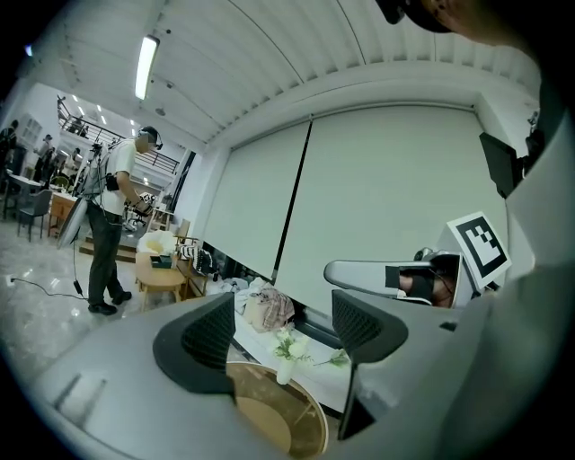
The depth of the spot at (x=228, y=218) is 72.6 in.
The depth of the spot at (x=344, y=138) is 43.3 in.
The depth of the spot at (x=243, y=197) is 68.8 in.
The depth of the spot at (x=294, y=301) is 45.3 in.
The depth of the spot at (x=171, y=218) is 123.0 in.
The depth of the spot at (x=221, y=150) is 90.0 in.
